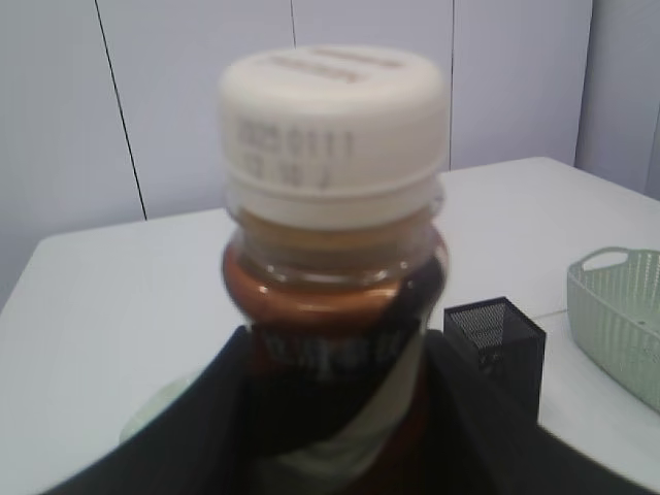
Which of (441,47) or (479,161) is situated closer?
(441,47)

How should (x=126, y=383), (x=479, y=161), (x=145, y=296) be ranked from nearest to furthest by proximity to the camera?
(x=126, y=383)
(x=145, y=296)
(x=479, y=161)

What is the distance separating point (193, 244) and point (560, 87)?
3.399ft

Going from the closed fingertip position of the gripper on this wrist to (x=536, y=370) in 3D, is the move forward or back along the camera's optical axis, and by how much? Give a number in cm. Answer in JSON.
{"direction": "forward", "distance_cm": 37.3}

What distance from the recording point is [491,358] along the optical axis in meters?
0.473

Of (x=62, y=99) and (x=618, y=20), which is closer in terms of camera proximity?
(x=62, y=99)

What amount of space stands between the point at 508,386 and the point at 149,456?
18.93 inches

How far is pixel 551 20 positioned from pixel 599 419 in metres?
1.077

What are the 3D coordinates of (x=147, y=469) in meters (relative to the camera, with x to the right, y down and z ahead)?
(-0.024, 0.031, 0.066)

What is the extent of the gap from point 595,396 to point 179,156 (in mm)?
901

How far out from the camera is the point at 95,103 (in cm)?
102.9

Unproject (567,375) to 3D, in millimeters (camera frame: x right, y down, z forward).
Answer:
(269, 165, 581)

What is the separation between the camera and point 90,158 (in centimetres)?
106.4

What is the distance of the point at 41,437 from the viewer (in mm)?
560

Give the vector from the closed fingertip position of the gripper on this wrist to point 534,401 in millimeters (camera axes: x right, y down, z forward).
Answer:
(201, 138, 389)

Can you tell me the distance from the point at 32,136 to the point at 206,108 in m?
0.343

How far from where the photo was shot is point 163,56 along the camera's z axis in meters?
1.034

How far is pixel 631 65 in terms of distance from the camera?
1247 mm

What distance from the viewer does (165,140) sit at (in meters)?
1.094

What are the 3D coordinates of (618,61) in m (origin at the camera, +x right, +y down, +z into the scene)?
(0.719, -0.423, 1.279)

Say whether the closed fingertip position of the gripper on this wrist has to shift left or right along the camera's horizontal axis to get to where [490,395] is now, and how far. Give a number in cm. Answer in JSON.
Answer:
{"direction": "right", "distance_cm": 2.5}

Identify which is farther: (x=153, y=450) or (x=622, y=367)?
(x=622, y=367)

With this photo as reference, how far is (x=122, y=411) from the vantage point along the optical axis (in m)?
0.588

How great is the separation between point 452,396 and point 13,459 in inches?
23.90

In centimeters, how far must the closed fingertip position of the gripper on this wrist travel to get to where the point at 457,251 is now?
78.7

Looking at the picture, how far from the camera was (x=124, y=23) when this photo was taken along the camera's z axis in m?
0.995

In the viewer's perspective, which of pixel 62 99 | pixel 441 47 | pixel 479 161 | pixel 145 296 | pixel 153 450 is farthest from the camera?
pixel 479 161
